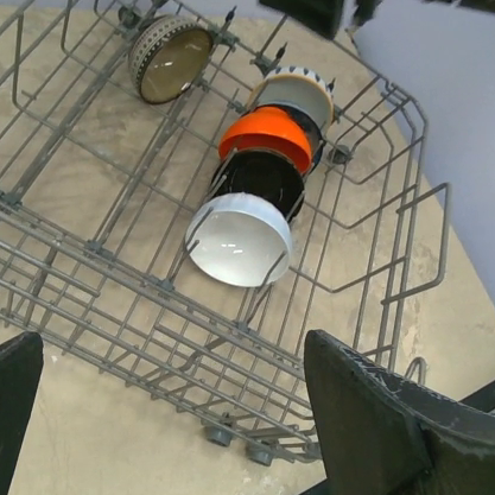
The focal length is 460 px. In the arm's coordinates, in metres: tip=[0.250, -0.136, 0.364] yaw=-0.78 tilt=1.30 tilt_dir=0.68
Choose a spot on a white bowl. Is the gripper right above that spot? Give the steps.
White bowl: pixel (238, 235)
Where the gripper would land: (53, 434)
Gap right in the picture ≈ 0.164 m
Gap up in the picture ≈ 0.206 m
Picture right, in the arm's axes = (cos(yaw), sin(yaw)) = (cos(-0.78), sin(-0.78)) = (0.711, -0.703)
Picture up, in the arm's axes = (-sin(yaw), cos(yaw)) = (0.703, 0.711)
Move = gap right * picture right + gap up * picture up = 0.164 * (0.711, -0.703) + 0.206 * (0.703, 0.711) = (0.261, 0.031) m
Goal = tip + move = (0.250, -0.136) + (0.261, 0.031) = (0.511, -0.105) m
Distance to move = sqrt(0.261^2 + 0.031^2) = 0.263 m
Lined up (within 0.02 m)? 0.263 >= 0.02, so no
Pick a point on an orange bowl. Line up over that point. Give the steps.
Orange bowl: pixel (267, 128)
Where the gripper would land: (53, 434)
Gap right in the picture ≈ 0.180 m
Gap up in the picture ≈ 0.319 m
Picture right, in the arm's axes = (cos(yaw), sin(yaw)) = (cos(-0.78), sin(-0.78)) = (0.711, -0.703)
Picture up, in the arm's axes = (-sin(yaw), cos(yaw)) = (0.703, 0.711)
Move = gap right * picture right + gap up * picture up = 0.180 * (0.711, -0.703) + 0.319 * (0.703, 0.711) = (0.352, 0.100) m
Goal = tip + move = (0.250, -0.136) + (0.352, 0.100) = (0.602, -0.036) m
Distance to move = sqrt(0.352^2 + 0.100^2) = 0.366 m
Lined up before moving (within 0.02 m)? 0.366 >= 0.02, so no
